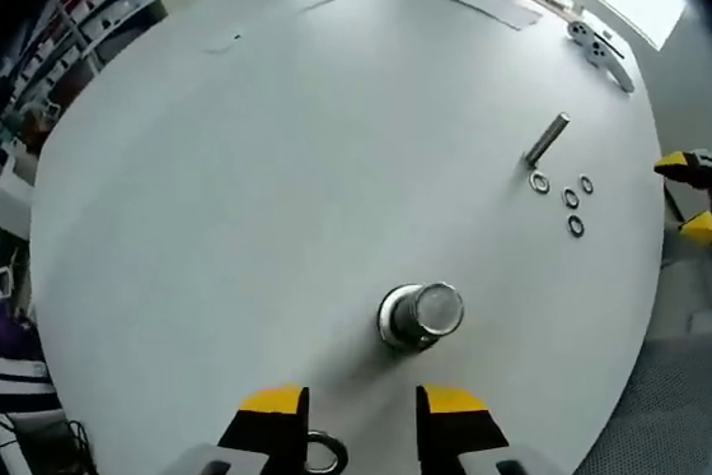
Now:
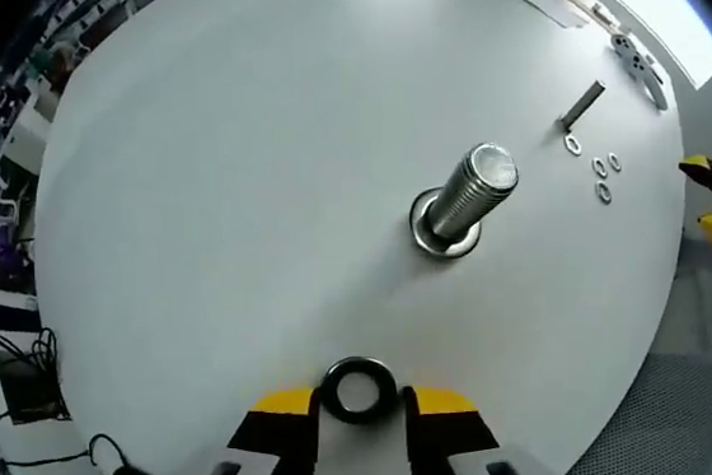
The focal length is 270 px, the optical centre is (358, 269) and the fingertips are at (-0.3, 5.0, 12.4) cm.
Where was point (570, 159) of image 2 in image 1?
[538, 199]
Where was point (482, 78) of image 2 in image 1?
[439, 128]
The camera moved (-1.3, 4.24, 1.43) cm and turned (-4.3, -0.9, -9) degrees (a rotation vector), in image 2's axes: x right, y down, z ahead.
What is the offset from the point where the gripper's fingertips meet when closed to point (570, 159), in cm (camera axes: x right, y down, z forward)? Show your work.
Match in image 1: (538, 199)
Lens distortion: too large to triangulate
Depth by eye ≈ 14.8 cm
Right of the camera ≈ 16.5 cm
Down from the camera ≈ -8.5 cm
Offset = (right, down, depth) − fingertips = (16.5, -8.5, 14.8) − (-0.3, 5.0, 12.4) = (16.8, -13.5, 2.4) cm
Between the fingers? no
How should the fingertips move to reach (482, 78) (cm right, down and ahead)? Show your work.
Match in image 1: (439, 128)
Lens distortion: too large to triangulate
Depth by eye ≈ 16.0 cm
Right of the camera ≈ 10.0 cm
Down from the camera ≈ -15.4 cm
Offset = (right, down, depth) − fingertips = (10.0, -15.4, 16.0) − (-0.3, 5.0, 12.4) = (10.3, -20.4, 3.6) cm
Between the fingers? no
